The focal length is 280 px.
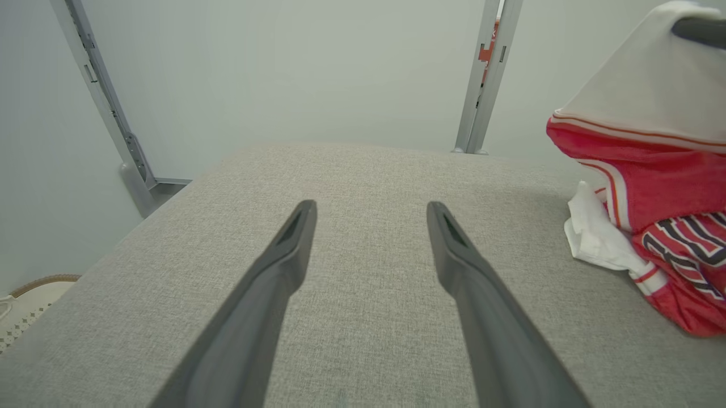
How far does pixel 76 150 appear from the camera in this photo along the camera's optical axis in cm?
52.9

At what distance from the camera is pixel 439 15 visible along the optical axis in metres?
0.611

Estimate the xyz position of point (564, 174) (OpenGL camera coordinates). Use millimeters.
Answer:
(287, 28, -391)

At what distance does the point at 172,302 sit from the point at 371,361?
0.163 m

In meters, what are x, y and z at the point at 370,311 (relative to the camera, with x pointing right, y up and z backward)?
(0.005, -0.089, -0.208)

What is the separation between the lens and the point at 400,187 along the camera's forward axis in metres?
0.345

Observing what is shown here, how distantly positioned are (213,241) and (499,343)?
0.913 feet

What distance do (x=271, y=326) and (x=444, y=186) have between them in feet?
1.007

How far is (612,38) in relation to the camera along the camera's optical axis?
0.592m

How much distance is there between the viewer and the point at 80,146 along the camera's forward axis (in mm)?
534

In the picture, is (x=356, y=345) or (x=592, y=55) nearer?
(x=356, y=345)

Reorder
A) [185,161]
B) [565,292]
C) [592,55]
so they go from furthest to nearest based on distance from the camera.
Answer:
[185,161], [592,55], [565,292]

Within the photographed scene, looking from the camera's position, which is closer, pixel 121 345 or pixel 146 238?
pixel 121 345

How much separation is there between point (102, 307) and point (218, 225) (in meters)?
0.113

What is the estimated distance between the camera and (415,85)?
0.699 m

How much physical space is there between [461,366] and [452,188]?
0.690 feet

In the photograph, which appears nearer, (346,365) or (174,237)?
(346,365)

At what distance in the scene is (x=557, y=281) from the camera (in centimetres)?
22.9

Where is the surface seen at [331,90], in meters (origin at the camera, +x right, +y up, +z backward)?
(-0.084, 0.275, -0.727)

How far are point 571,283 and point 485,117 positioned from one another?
58.7cm

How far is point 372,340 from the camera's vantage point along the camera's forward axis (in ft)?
0.629

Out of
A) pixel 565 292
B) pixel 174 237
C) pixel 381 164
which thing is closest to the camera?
pixel 565 292

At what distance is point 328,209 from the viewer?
1.006ft
